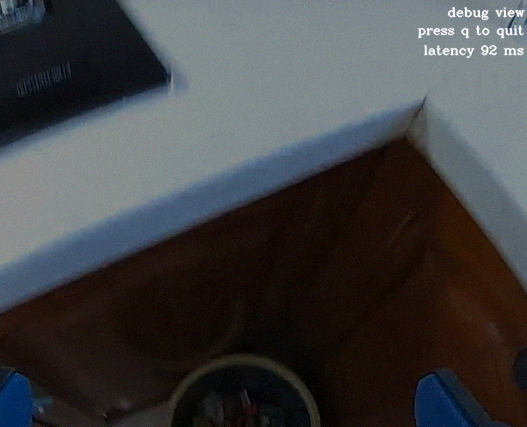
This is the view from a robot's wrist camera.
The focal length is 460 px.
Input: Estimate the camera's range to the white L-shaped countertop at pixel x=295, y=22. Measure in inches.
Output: Roughly 13.0 in
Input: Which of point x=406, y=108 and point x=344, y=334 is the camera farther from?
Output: Point x=344, y=334
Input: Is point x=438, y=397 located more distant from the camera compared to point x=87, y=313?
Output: No
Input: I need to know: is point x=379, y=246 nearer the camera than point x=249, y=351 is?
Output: Yes
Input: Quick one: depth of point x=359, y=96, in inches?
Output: Roughly 11.5 in
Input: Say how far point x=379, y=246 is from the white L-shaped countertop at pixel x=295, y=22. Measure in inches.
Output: Roughly 9.0 in
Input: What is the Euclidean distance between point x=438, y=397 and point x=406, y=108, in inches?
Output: Roughly 9.3 in
